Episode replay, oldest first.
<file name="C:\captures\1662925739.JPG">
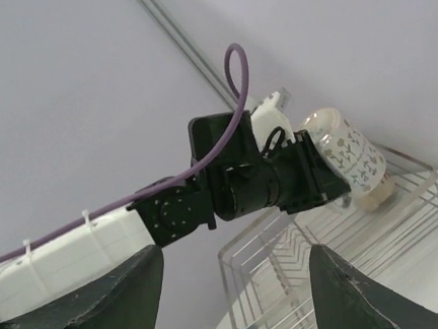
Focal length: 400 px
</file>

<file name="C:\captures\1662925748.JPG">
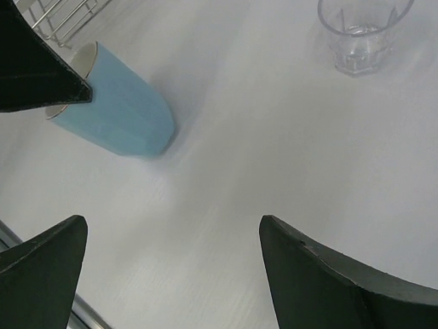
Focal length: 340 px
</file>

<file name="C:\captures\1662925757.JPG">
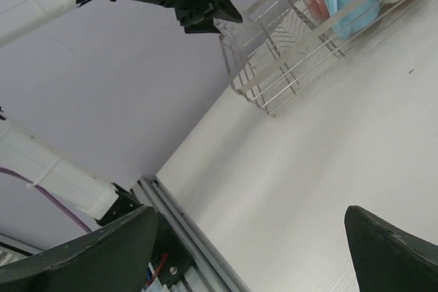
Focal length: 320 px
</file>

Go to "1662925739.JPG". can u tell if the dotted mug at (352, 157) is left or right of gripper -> right
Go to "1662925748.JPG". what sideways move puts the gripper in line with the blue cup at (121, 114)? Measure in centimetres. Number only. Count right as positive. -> -4.9
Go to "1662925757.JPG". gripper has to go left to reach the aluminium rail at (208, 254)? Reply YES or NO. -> YES
